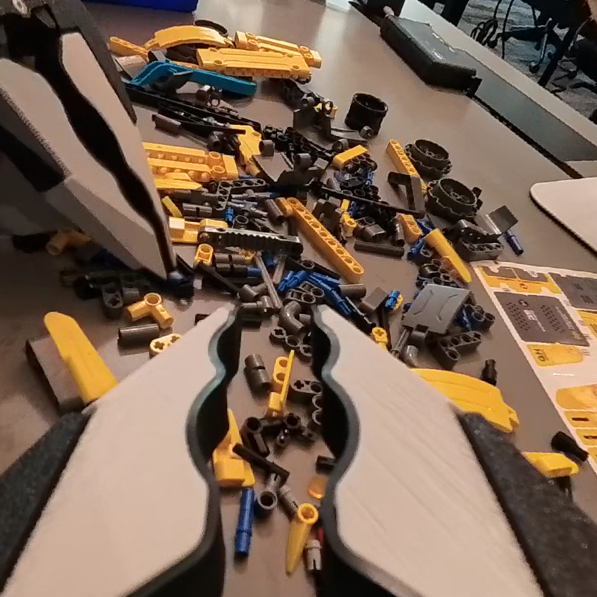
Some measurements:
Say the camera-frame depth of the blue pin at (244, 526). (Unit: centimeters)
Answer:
17.0 cm
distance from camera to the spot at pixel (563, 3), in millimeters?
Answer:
1811 mm
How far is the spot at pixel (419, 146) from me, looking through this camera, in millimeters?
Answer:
437 mm
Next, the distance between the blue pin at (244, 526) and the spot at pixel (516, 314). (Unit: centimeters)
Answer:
22.5 cm
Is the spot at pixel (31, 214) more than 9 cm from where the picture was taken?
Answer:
Yes
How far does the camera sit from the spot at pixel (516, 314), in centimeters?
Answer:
32.5 cm
